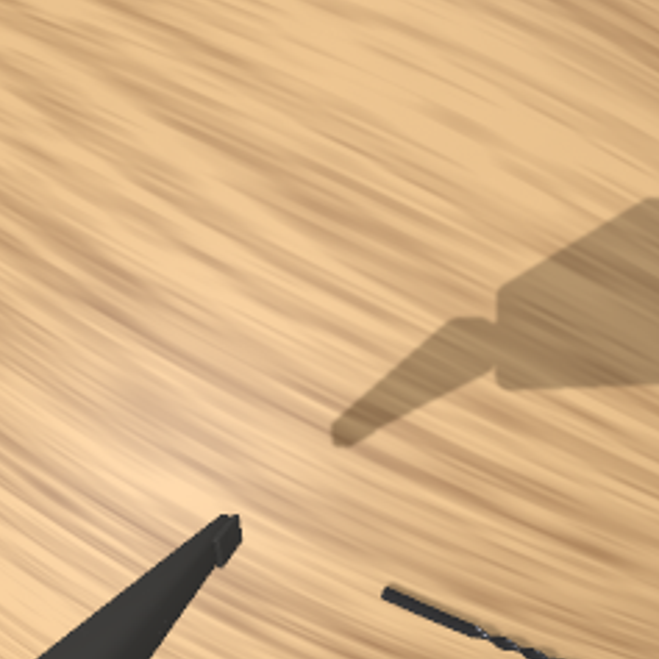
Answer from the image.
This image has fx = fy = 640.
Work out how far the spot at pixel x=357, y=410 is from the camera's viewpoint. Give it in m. 0.178 m
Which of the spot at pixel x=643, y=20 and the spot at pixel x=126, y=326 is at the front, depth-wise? the spot at pixel x=643, y=20
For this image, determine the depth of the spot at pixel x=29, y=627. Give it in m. 0.212 m
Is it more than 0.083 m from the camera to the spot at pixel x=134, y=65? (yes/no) yes
